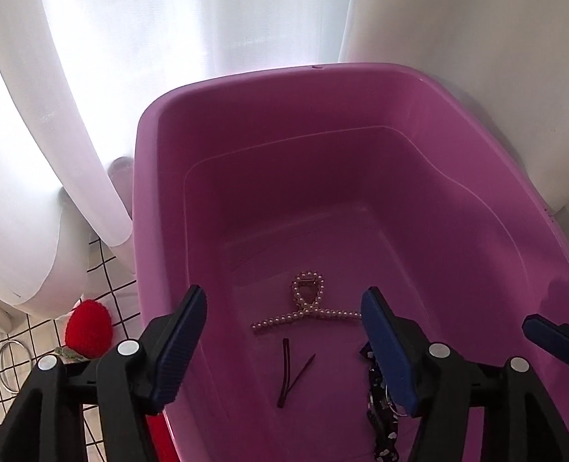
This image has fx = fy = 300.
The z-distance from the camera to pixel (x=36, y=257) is 20.4 cm.
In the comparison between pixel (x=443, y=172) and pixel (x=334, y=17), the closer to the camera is pixel (x=334, y=17).
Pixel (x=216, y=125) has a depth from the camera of 21.6 cm.
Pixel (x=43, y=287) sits 21.8 cm from the camera.
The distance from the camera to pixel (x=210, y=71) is 21.5 cm.
